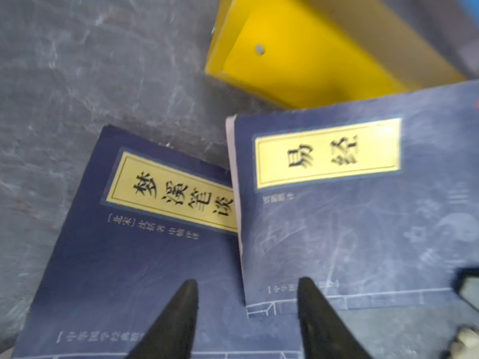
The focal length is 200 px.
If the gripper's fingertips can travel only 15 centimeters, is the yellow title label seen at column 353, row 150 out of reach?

No

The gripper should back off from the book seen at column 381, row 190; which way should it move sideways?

Left

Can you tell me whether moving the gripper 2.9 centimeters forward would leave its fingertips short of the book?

Yes

